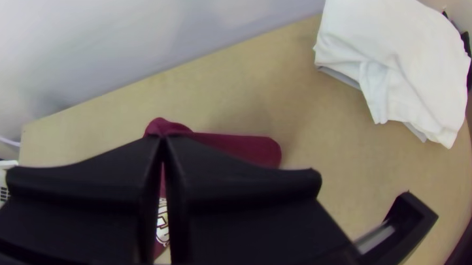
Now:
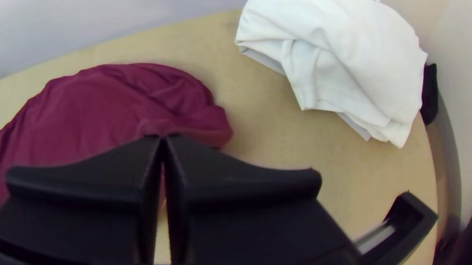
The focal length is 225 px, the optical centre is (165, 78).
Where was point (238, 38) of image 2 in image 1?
[318, 60]
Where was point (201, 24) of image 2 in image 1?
[272, 40]
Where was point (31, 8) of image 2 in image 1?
[84, 39]
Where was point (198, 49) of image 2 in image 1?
[275, 69]
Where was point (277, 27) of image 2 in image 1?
[355, 51]
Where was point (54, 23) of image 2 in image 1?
[112, 50]
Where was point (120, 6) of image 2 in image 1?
[182, 26]
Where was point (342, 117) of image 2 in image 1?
[404, 123]
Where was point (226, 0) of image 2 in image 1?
[285, 7]
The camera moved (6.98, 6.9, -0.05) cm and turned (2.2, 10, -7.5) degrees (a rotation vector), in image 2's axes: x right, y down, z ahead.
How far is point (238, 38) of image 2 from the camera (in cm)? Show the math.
Same point in image 1: (318, 60)
Lens distortion: too large to triangulate
Estimated depth ~ 31.4 cm
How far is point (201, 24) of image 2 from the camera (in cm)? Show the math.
Same point in image 1: (272, 40)
Lens distortion: too large to triangulate
Estimated depth ~ 41.9 cm
